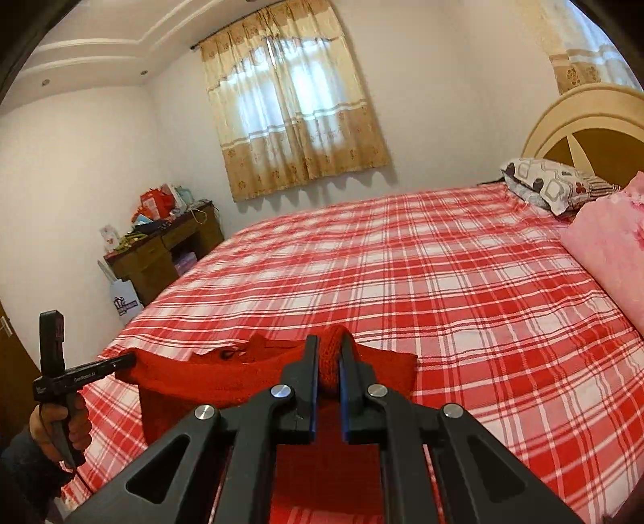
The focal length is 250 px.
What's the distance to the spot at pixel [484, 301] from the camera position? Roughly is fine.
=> about 40 centimetres
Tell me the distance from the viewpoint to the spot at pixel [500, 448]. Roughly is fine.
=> about 4 centimetres
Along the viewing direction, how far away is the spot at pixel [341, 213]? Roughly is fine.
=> about 116 centimetres
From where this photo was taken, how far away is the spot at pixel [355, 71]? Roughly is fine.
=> about 149 centimetres
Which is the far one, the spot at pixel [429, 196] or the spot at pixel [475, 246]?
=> the spot at pixel [429, 196]
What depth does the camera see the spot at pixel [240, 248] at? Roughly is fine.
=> about 110 centimetres
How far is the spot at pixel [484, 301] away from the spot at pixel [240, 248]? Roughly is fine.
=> about 100 centimetres
